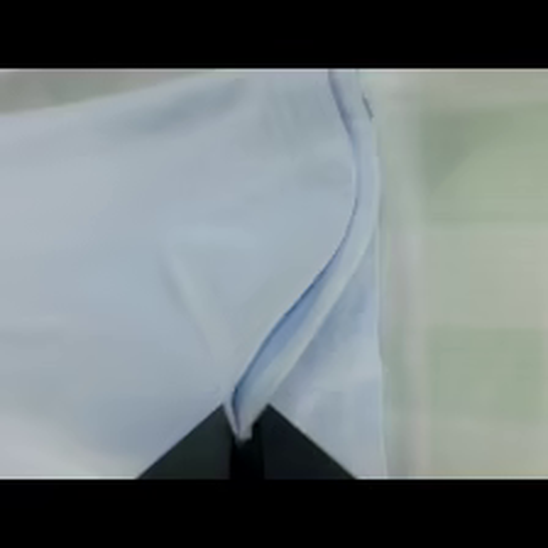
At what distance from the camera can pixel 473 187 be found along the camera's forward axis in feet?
0.66

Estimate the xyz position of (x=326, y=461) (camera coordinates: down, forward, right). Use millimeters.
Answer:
(40, 142, 22)

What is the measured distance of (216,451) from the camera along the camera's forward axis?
0.486 feet

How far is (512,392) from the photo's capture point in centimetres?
22.7

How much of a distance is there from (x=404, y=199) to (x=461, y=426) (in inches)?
4.00

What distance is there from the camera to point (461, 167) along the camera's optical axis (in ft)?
0.66

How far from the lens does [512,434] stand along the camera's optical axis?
0.768 ft

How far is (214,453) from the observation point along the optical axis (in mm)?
146

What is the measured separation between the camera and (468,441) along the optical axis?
0.24 meters

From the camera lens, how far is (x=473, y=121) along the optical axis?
19.3 centimetres

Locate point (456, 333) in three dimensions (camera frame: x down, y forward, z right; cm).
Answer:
(1.2, 22.6, 8.8)

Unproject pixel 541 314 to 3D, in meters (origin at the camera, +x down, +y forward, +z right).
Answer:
(0.004, 0.210, 0.114)

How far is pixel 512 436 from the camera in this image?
0.23 metres
